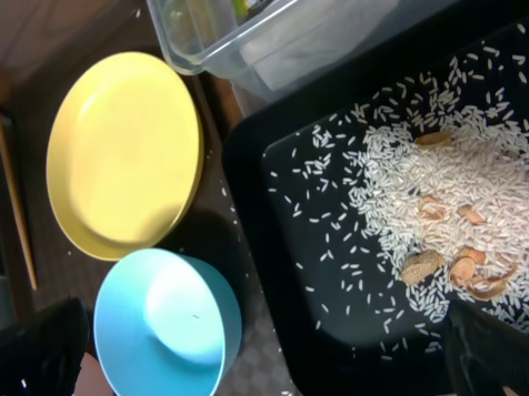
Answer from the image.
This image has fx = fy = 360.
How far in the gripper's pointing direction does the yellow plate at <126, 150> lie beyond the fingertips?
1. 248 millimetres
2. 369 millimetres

1.

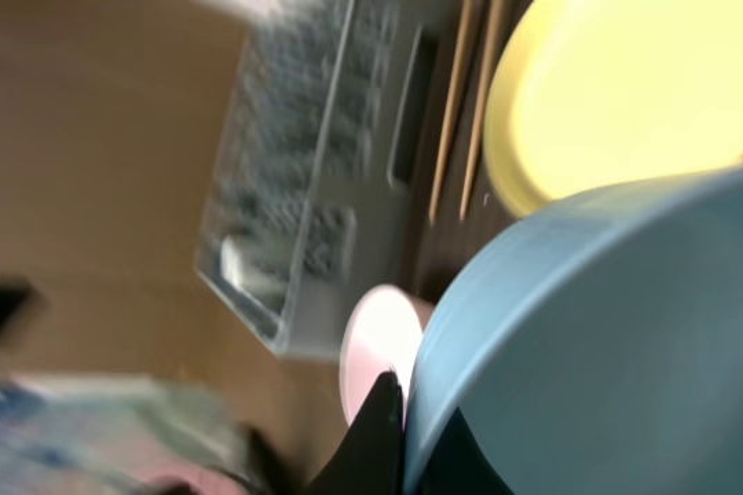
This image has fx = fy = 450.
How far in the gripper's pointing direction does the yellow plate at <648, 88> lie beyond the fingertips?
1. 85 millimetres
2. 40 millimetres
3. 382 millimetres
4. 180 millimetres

4.

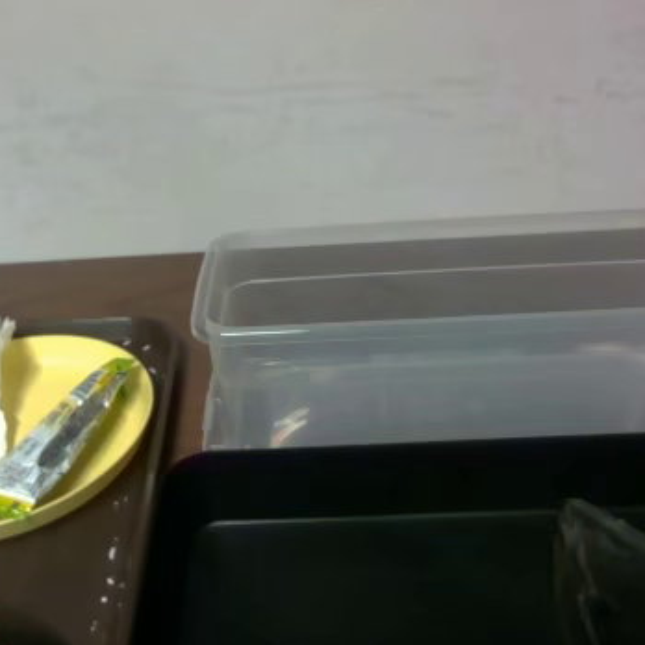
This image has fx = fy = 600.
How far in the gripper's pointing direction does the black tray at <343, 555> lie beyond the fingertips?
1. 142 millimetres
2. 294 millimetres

1.

